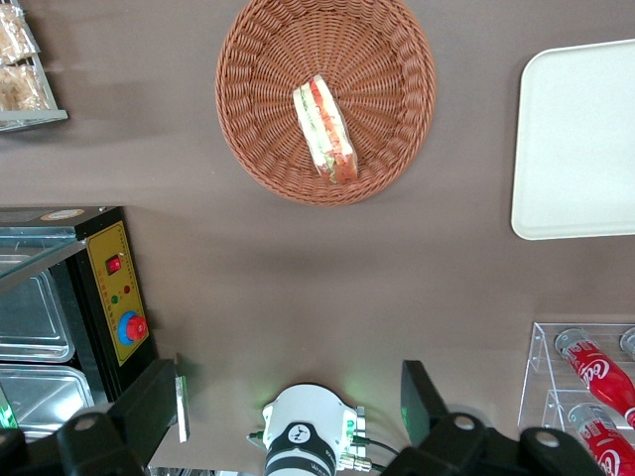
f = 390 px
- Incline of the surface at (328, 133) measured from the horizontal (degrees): 45
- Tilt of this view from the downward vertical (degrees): 21
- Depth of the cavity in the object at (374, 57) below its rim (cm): 4.2
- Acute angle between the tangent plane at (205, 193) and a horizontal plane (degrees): 0
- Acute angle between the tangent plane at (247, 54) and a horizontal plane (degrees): 56
